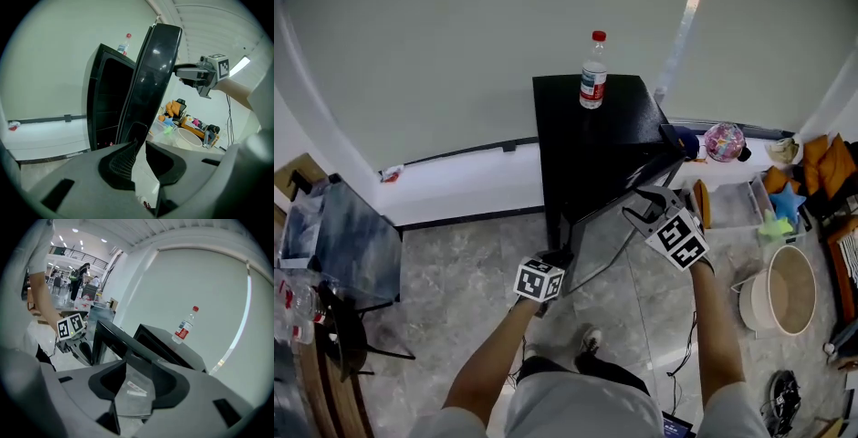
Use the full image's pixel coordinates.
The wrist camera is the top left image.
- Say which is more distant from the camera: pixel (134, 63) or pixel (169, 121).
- pixel (169, 121)
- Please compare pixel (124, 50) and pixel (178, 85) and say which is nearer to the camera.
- pixel (124, 50)
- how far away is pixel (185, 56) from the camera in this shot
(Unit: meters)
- 1.69 m
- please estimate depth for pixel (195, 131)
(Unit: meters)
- 2.00 m
